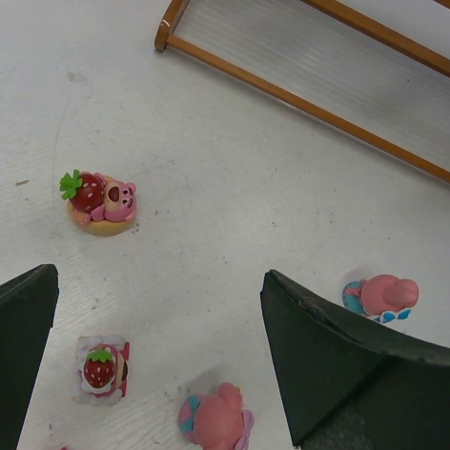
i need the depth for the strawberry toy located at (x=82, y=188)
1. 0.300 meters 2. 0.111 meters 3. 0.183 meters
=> 1
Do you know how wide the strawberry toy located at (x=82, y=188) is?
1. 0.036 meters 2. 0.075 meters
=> 1
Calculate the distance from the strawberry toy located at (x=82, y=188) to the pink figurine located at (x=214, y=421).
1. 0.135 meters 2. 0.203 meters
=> 2
